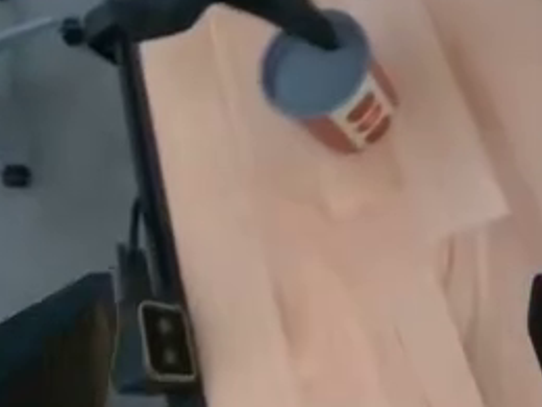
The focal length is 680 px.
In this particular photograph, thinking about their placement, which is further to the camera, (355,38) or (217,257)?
(217,257)

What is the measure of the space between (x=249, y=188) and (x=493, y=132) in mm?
147

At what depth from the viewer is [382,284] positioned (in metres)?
0.368

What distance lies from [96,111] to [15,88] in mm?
294

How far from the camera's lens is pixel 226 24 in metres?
0.465

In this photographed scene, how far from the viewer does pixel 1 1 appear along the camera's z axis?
1887 mm

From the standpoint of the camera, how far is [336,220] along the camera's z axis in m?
0.390

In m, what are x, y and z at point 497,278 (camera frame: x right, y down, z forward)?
(0.115, 0.038, 0.344)

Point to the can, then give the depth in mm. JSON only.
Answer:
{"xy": [328, 92], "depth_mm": 353}

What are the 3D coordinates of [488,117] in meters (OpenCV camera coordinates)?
(0.119, -0.047, 0.369)

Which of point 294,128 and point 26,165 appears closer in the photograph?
point 294,128

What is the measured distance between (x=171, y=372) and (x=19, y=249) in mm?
1340

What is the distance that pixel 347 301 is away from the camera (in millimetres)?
374

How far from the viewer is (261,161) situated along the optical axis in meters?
0.422

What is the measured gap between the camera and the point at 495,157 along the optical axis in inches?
14.24

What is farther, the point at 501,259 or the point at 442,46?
the point at 442,46

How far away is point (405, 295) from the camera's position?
362 millimetres

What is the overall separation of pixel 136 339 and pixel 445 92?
21.8cm
